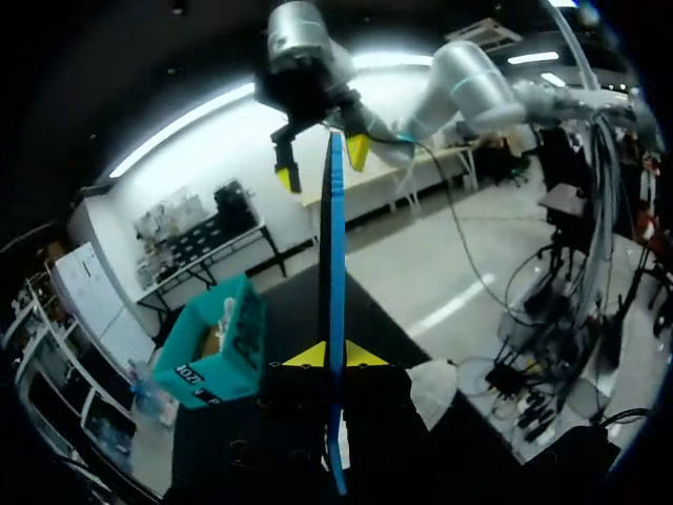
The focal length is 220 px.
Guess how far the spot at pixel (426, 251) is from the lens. 214.1 cm from the camera.
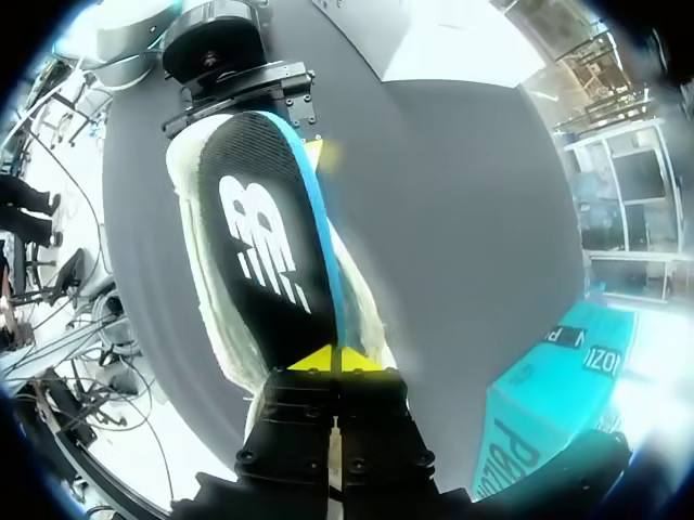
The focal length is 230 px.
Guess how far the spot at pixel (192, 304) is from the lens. 17.7 cm from the camera.
